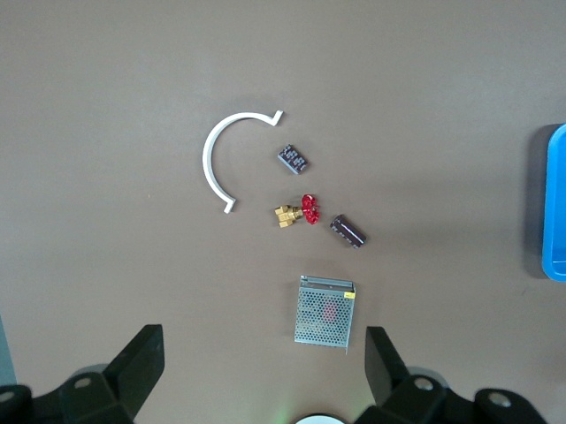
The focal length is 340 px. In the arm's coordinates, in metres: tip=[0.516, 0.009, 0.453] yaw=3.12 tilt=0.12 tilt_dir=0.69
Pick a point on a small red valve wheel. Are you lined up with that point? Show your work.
Small red valve wheel: pixel (311, 212)
Spot straight below the gripper: (302, 211)
Offset right in the picture ≈ 0.016 m
Offset up in the picture ≈ -0.001 m
Picture right, in the arm's axes = (cos(yaw), sin(yaw)) = (cos(3.12), sin(3.12)) = (-1.000, 0.022)
Picture up, in the arm's axes = (-sin(yaw), cos(yaw)) = (-0.022, -1.000)
Move = offset right * picture right + offset up * picture up = 0.016 * (-1.000, 0.022) + (-0.001) * (-0.022, -1.000) = (-0.016, 0.001) m
New position = tip + move = (0.516, 0.009) + (-0.016, 0.001) = (0.500, 0.010) m
Distance to move = sqrt((-0.016)^2 + 0.001^2) = 0.016 m
Lined up (within 0.02 m)? 0.016 < 0.02, so yes
